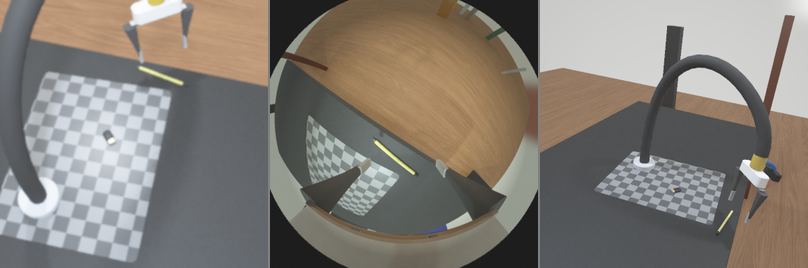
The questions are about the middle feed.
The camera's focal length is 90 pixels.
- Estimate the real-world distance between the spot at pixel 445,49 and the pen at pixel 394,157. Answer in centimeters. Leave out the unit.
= 156.8
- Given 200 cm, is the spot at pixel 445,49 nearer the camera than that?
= Yep
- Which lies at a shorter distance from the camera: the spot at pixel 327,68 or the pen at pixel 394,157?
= pen at pixel 394,157
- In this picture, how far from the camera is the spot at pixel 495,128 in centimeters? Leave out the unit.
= 115.3
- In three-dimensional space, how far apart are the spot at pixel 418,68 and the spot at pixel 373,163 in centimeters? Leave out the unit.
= 118.2
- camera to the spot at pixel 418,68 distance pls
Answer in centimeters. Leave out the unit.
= 91.7
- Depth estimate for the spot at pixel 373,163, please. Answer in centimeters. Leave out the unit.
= 20.1
